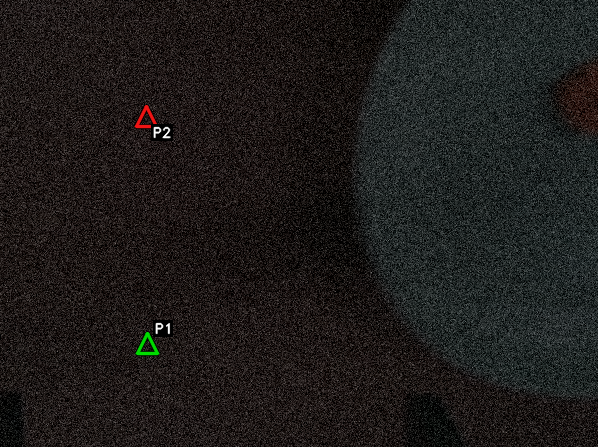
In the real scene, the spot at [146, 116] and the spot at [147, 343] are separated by 91 mm, point to point.
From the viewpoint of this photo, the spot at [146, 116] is 224 mm away.
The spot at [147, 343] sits 263 mm from the camera.
